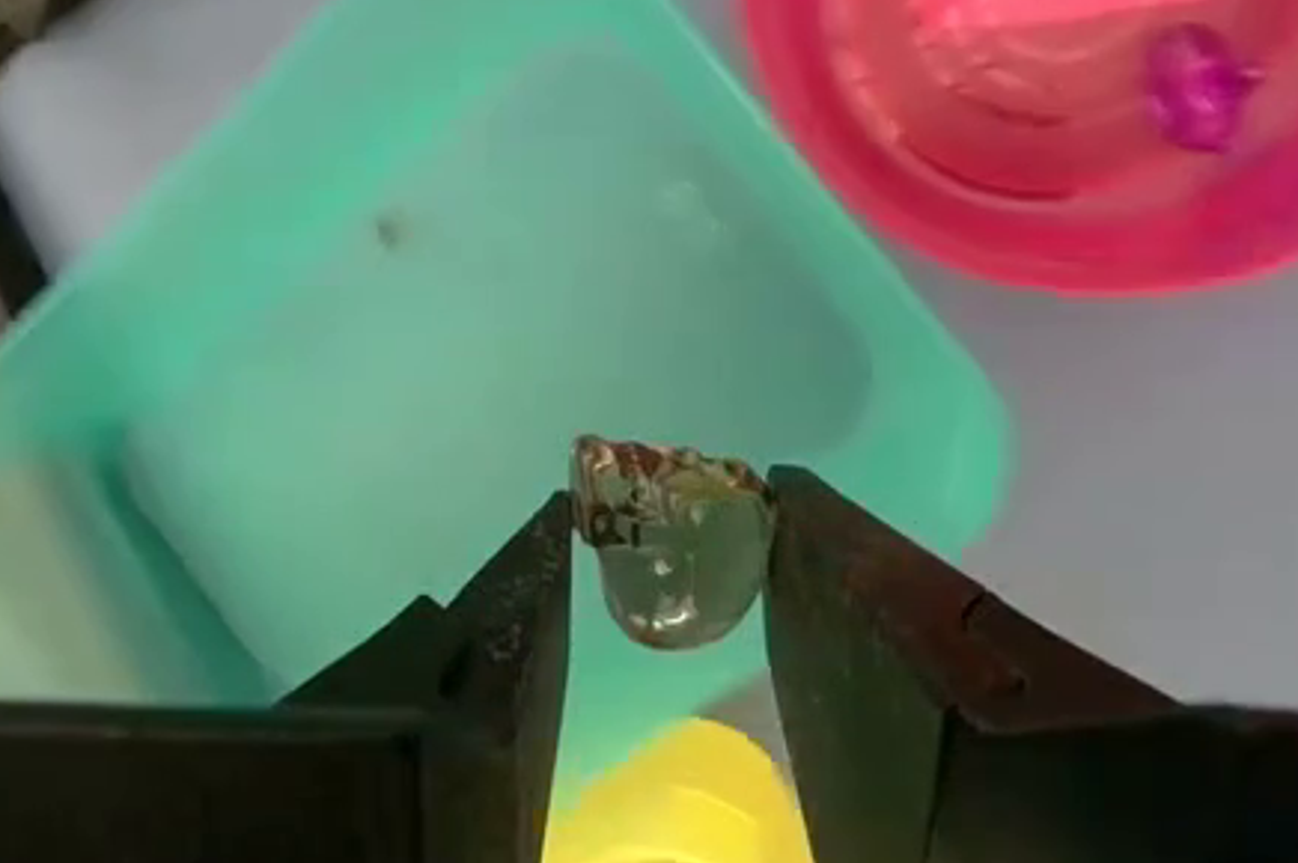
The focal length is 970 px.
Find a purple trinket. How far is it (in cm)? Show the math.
Pixel: (1204, 81)
Edges: (1172, 142), (1218, 33)
Size in the image = sqrt((1218 - 1172)^2 + (142 - 33)^2) = 118 px
Physical size: about 2.2 cm
Depth = focal length * physical size / size in the image = 970 * 2.2 / 118 = 18.1 cm
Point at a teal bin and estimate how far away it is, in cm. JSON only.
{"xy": [495, 245], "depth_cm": 22.4}
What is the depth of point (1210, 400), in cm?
18.8
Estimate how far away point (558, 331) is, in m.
0.222
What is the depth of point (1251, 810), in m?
0.038
